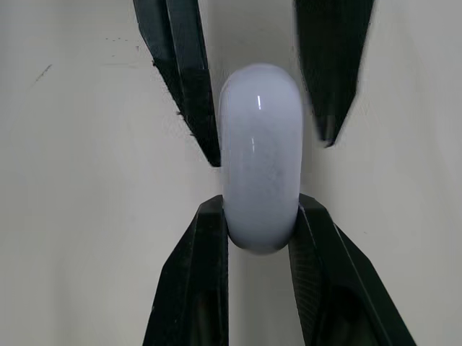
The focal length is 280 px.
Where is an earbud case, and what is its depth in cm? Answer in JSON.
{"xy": [260, 136], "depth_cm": 6.7}
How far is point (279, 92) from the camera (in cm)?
7.0
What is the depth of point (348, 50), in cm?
7.6
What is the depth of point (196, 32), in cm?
6.9
